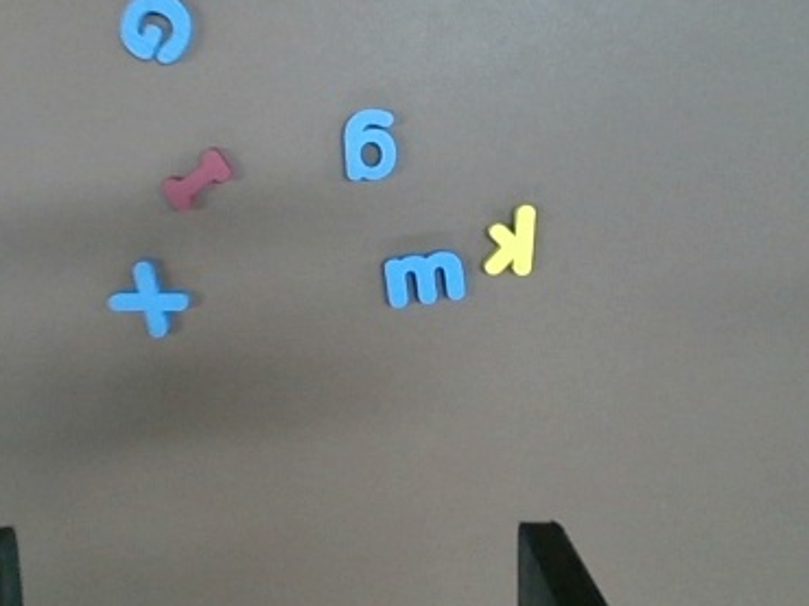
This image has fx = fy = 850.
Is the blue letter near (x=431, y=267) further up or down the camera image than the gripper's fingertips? up
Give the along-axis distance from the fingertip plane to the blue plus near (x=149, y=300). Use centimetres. 24.6 centimetres
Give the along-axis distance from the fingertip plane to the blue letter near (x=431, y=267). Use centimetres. 24.2 centimetres
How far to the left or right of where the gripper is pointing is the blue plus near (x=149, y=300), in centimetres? left by 7.2 centimetres
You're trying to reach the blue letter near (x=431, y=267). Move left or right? right
